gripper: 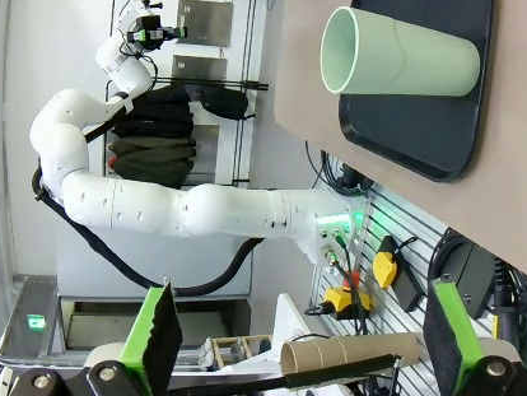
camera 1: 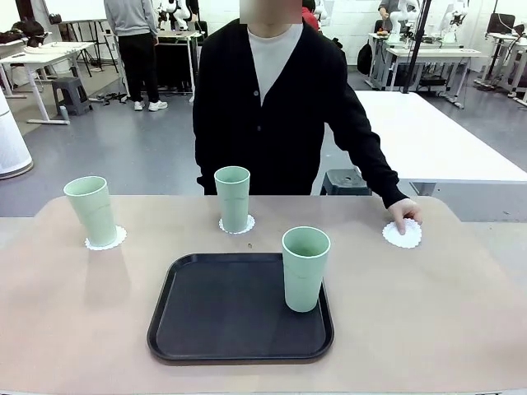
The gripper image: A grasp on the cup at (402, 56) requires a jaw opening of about 7.4 cm.
